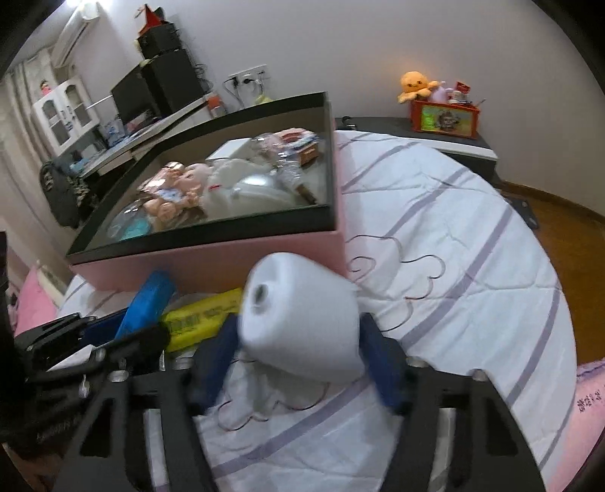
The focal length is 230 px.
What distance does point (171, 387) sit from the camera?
0.06 meters

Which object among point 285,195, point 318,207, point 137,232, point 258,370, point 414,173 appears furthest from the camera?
point 137,232

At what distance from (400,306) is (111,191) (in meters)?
0.34

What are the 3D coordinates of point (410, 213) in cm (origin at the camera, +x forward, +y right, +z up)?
(15.2, 8.1, 3.3)

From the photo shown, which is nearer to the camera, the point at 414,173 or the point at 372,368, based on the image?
the point at 372,368

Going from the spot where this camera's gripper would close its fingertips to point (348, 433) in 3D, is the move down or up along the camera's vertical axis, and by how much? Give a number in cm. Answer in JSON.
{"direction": "down", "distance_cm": 4.2}

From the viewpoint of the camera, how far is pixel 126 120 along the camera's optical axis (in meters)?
1.17

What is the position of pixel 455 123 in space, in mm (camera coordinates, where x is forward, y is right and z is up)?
(740, 708, 611)

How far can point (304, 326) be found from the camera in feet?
0.27

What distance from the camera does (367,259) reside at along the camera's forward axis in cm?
13.9

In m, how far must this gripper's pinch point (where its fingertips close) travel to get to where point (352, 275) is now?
0.04

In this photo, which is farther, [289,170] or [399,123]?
[399,123]

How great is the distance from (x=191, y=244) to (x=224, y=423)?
3.88 inches

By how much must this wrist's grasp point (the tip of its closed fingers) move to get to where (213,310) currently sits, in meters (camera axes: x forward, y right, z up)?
(0.004, -0.052, 0.005)

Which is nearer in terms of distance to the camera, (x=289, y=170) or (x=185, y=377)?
(x=185, y=377)

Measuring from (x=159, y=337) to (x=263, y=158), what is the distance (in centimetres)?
16.9

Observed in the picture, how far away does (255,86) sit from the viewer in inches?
40.96

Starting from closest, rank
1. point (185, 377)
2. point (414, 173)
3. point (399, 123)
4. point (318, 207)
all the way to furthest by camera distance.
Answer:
point (185, 377), point (318, 207), point (414, 173), point (399, 123)

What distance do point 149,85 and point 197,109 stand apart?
345 millimetres

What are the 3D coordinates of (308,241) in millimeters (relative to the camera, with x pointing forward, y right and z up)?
(105, 5, 8)

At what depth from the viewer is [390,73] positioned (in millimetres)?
814

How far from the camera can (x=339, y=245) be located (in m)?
0.10

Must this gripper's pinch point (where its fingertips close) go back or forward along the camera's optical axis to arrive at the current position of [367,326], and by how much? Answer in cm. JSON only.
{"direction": "back", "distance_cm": 3.4}

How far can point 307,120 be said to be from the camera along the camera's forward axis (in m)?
0.26

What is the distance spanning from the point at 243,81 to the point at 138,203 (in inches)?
48.27

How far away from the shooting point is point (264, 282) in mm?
91

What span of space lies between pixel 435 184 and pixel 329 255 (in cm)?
13.0
